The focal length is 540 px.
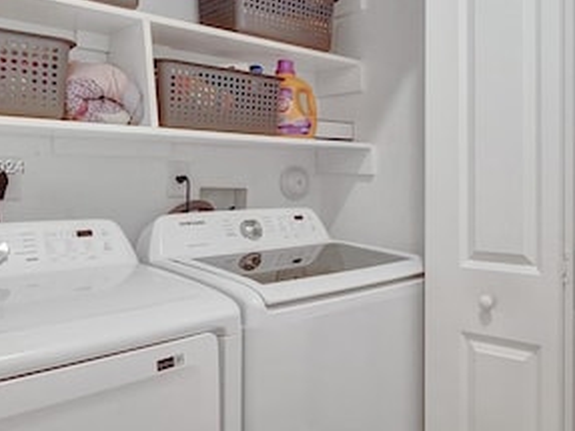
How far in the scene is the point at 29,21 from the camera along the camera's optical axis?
1.69 m

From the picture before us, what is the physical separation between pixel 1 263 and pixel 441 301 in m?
1.12

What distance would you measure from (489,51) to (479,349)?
0.81m

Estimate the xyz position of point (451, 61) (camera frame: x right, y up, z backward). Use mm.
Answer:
(458, 430, -1426)

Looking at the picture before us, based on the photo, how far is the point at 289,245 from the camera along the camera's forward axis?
1968mm

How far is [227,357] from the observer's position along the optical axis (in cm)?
126

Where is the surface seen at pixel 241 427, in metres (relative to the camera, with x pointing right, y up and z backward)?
(-0.08, -0.46, -1.28)

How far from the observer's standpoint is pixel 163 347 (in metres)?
1.17

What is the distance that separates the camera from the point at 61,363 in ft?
3.53

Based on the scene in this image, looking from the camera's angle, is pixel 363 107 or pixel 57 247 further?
pixel 363 107

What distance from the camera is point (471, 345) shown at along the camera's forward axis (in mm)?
1471

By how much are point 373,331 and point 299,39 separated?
104 centimetres

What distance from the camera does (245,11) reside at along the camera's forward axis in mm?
1763

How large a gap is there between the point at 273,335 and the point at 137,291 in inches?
13.1

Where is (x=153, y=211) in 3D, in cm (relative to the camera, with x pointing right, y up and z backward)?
(-42, 2, -198)

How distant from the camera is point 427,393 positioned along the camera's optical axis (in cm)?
158

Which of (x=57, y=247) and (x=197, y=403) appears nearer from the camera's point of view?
(x=197, y=403)

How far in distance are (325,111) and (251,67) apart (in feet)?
1.44

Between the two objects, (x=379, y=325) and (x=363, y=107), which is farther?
(x=363, y=107)

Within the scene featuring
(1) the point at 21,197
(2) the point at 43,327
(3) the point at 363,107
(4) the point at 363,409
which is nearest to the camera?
(2) the point at 43,327

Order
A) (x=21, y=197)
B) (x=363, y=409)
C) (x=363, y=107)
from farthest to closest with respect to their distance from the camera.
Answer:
(x=363, y=107), (x=21, y=197), (x=363, y=409)

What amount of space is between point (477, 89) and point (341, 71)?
0.86 meters

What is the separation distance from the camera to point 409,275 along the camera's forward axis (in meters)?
1.60
